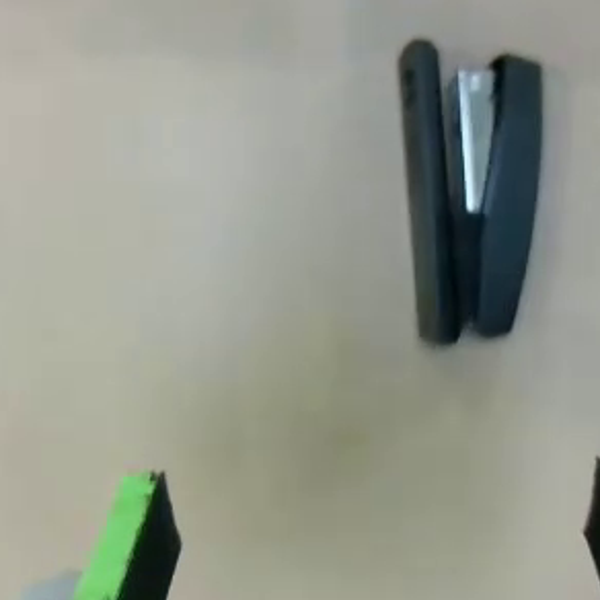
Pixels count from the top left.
Prompt: Find the distance between the black stapler and the camera. [m] Reply in plain English.
Response: It's 0.289 meters away.

Prompt: Wider than 0.1 meters? I mean the black stapler.
Response: No

